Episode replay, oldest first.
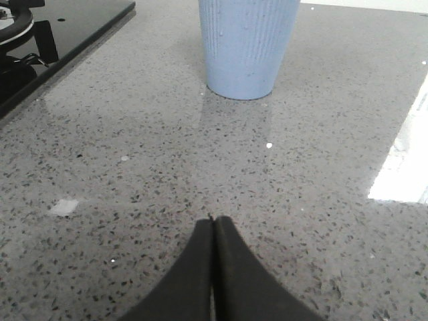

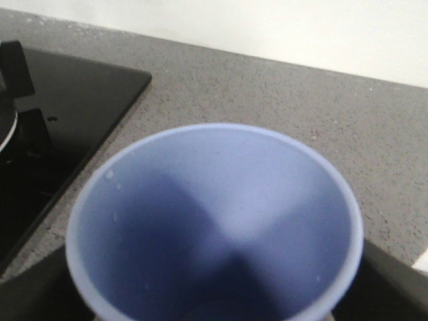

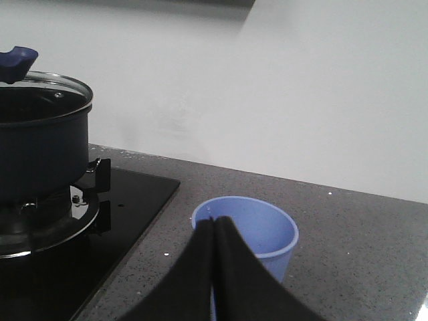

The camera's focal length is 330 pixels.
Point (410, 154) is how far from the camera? 54.8 cm
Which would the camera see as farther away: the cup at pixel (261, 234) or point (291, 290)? point (291, 290)
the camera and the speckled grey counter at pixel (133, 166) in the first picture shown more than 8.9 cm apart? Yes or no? yes
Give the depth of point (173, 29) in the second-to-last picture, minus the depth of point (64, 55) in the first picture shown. 14.6 cm
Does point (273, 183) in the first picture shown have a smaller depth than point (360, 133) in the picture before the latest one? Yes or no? yes
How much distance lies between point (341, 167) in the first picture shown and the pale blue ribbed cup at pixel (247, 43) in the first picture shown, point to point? 10.2 cm
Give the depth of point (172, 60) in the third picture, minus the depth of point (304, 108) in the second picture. 22.8 cm
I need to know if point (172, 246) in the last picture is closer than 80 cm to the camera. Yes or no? yes
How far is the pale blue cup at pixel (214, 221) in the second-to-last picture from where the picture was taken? 12.8 cm
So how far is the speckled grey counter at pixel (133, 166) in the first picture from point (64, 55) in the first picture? 16.4 cm
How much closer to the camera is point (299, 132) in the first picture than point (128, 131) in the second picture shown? 7.0 cm
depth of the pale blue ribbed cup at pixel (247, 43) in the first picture 22.3 cm
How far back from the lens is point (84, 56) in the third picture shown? 60.5 cm
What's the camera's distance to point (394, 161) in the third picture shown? 55.7 cm
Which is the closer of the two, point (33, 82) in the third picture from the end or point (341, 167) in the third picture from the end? point (341, 167) in the third picture from the end
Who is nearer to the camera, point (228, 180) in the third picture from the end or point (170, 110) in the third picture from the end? point (228, 180) in the third picture from the end
